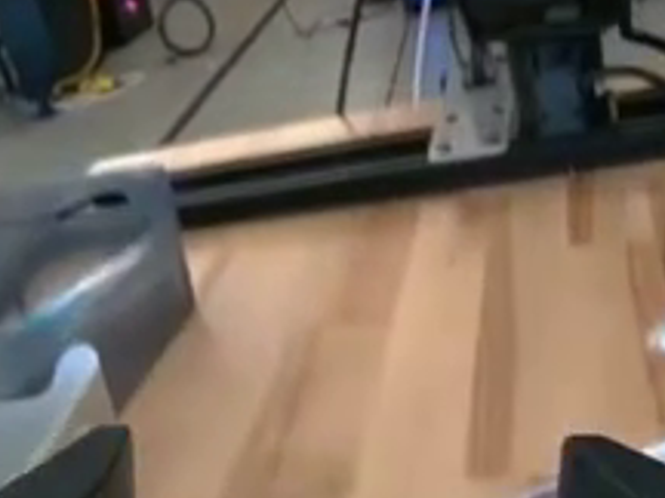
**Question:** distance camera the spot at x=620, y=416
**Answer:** ~40.9 centimetres.

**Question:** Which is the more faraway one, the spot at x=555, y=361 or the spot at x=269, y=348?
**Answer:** The spot at x=269, y=348.

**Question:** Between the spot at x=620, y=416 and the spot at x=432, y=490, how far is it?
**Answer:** ~8.3 centimetres.

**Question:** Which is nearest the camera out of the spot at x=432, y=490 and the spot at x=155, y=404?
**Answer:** The spot at x=432, y=490.

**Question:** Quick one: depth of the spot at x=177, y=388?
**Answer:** ~50.7 centimetres.

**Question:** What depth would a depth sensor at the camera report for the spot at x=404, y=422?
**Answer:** ~43.8 centimetres.

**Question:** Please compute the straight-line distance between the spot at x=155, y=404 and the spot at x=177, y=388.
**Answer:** ~1.4 centimetres.

